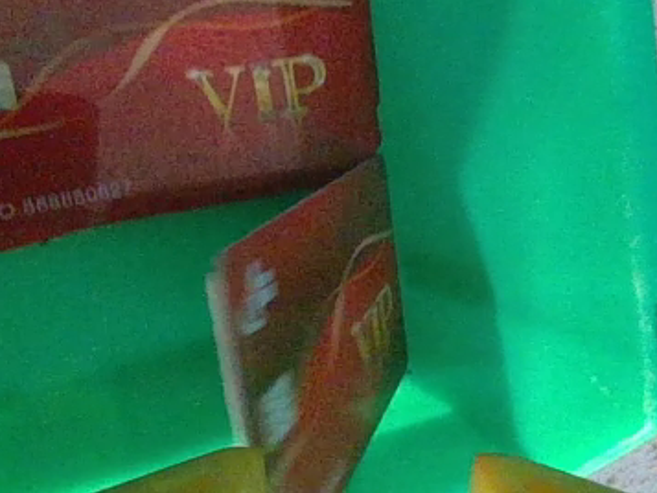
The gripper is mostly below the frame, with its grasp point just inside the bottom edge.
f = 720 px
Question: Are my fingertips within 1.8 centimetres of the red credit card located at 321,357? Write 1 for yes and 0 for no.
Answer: 0

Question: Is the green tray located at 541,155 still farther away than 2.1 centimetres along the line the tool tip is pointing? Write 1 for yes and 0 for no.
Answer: 1

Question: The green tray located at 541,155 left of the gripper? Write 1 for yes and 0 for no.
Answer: 0

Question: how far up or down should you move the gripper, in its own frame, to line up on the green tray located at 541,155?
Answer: 2.9 centimetres up

